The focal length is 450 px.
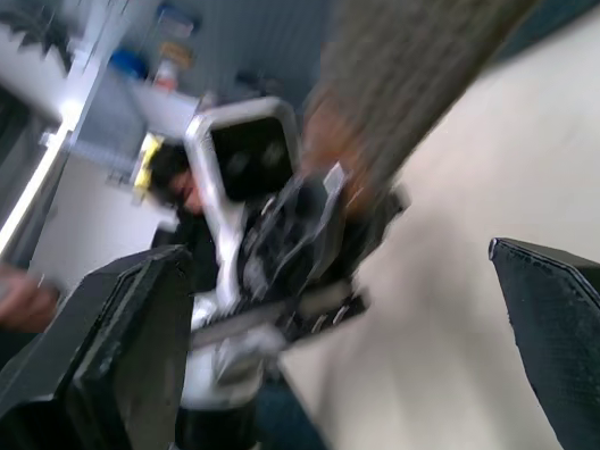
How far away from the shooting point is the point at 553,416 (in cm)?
7.7

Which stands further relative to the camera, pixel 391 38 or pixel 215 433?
pixel 215 433

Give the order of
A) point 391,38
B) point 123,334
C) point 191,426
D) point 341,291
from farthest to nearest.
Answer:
point 191,426 → point 341,291 → point 391,38 → point 123,334

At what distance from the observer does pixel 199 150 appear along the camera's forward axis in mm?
215

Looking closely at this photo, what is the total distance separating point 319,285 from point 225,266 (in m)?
0.058

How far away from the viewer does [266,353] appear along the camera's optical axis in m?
0.275

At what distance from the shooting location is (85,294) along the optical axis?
68 millimetres

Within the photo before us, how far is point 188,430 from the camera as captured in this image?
288 mm

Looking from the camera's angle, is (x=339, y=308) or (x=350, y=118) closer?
(x=350, y=118)

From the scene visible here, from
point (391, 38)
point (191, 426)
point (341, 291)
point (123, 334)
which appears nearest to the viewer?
point (123, 334)

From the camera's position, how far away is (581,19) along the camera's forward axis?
206mm

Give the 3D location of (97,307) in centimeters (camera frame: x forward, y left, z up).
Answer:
(6.6, 3.0, -1.2)

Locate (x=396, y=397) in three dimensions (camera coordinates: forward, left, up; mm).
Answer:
(259, -58, -104)

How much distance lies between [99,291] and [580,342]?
0.078 metres

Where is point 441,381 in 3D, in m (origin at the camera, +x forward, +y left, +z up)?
(0.220, -0.073, -0.081)

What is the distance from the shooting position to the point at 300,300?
7.01 inches

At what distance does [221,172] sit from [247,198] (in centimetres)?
1.8

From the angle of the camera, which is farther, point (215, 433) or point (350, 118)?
point (215, 433)

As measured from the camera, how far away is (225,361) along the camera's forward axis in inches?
10.74

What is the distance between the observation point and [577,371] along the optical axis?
0.223 ft

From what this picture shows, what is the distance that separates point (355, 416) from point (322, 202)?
0.235m

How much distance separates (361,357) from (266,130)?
194 millimetres

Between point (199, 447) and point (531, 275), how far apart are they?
0.273 metres
